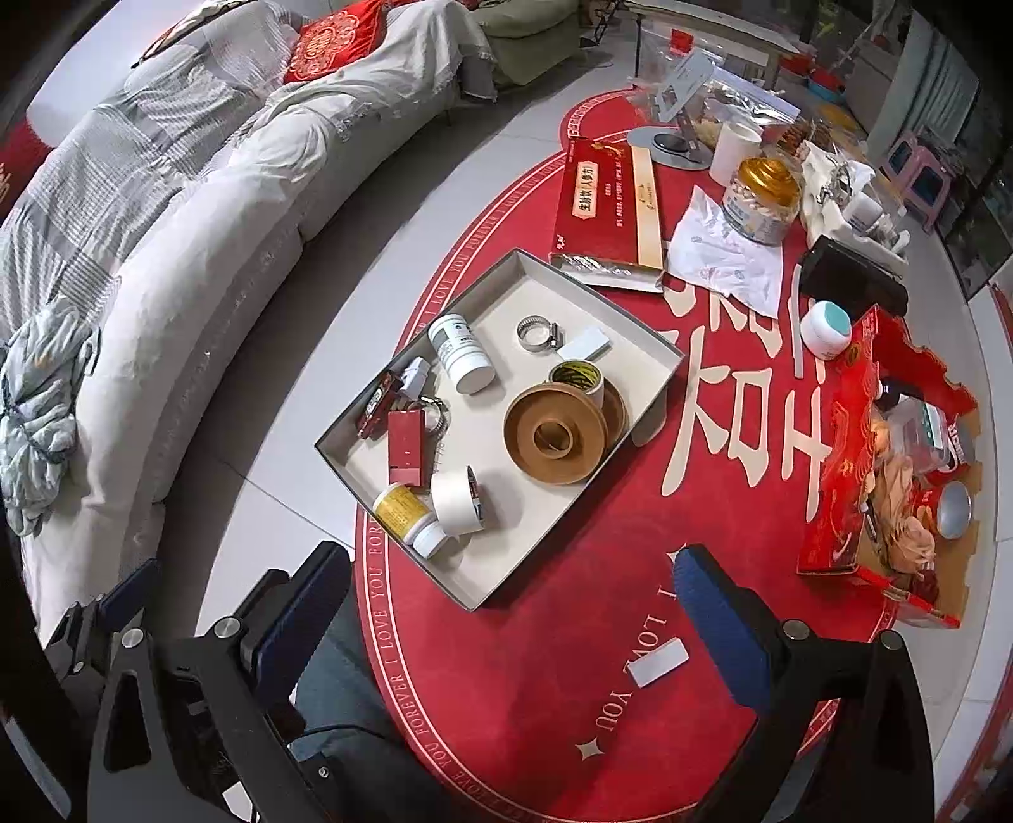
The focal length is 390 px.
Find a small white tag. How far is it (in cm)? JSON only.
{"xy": [659, 662], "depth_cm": 26.1}
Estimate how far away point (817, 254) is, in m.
0.308
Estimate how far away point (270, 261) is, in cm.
71.4
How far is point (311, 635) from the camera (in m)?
0.081
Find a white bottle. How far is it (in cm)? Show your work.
Position in the image: (461, 354)
Endpoints: (442, 365), (479, 342)
Span in pixels = √((479 − 442)² + (365 − 342)²) = 44 px
True span ≈ 3.8 cm
Distance = focal length × true span / span in pixels = 390 × 3.8 / 44 = 33.7 cm
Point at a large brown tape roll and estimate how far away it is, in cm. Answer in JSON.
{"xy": [554, 435], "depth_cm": 29.9}
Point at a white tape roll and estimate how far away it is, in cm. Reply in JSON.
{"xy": [458, 502], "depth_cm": 27.4}
